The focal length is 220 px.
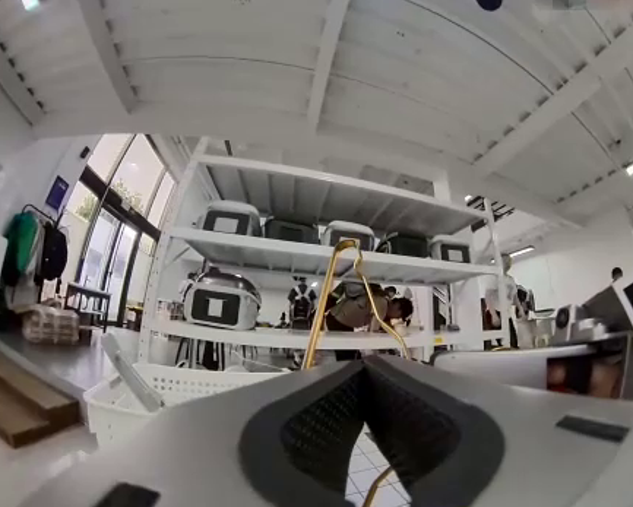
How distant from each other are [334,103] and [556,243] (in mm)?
5104

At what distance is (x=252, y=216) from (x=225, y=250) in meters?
0.243

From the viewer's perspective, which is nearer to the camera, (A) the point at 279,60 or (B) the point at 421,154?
(A) the point at 279,60

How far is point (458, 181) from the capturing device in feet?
6.395

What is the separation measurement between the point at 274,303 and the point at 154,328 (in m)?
5.945

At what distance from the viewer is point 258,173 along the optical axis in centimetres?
117.6

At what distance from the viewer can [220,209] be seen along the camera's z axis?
109.9 centimetres

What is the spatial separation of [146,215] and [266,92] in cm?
443.8

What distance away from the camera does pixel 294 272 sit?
4.853 ft

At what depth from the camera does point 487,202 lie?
131.4 centimetres

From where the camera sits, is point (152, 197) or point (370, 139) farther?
point (152, 197)

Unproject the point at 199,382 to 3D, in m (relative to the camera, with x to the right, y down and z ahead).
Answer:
(-0.246, 0.260, 0.399)

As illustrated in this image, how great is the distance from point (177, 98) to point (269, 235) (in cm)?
175.7

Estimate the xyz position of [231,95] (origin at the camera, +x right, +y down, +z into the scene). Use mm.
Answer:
(-769, -1349, 1649)

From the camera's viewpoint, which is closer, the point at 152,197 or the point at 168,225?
the point at 168,225

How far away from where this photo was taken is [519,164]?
1.844 meters

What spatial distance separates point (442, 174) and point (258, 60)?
6.425 ft

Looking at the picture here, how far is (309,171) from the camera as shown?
44.03 inches

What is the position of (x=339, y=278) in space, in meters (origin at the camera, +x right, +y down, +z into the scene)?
(0.163, 0.176, 1.537)

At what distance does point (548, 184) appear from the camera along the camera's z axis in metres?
1.968

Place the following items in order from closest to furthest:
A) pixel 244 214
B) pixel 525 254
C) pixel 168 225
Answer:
pixel 168 225 < pixel 244 214 < pixel 525 254

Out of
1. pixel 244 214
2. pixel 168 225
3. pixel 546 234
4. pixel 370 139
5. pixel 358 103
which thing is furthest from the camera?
pixel 546 234

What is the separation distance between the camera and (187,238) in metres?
0.940
